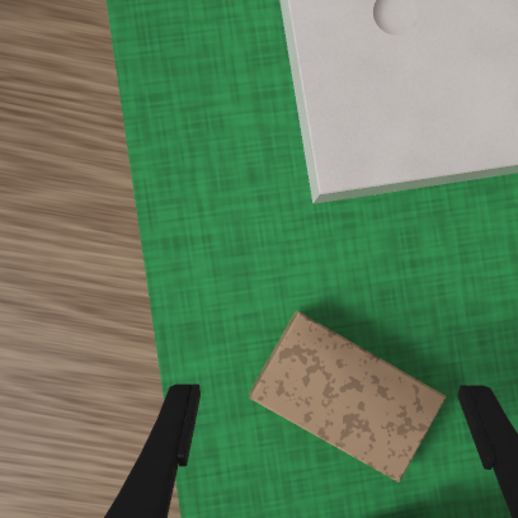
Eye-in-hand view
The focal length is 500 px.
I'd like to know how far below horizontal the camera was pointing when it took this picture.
roughly 86 degrees
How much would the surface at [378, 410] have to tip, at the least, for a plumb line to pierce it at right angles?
roughly 0 degrees
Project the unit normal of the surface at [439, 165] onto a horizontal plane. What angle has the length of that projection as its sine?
roughly 0 degrees
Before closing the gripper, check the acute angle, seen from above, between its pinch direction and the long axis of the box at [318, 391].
roughly 30 degrees
